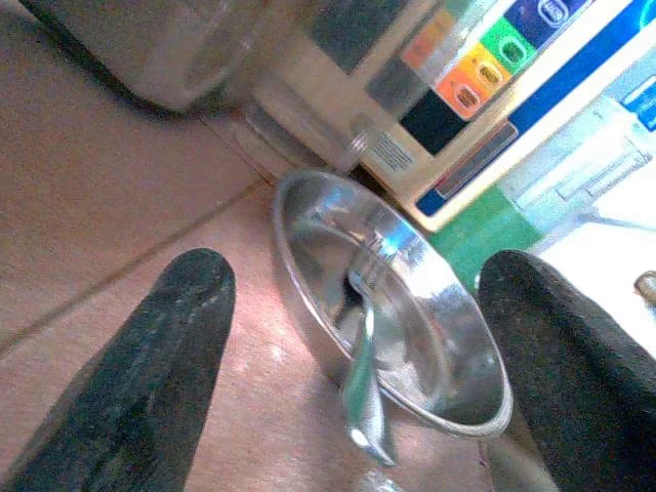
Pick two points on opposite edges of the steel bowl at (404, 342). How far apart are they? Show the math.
Actual size ≈ 14.4 cm
Endpoints: (284, 178), (473, 437)
Size in pixels = √((473 - 284)² + (437 - 178)²) = 321 px
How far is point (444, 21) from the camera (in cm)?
24.6
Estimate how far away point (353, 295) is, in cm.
23.5
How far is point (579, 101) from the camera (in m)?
0.272
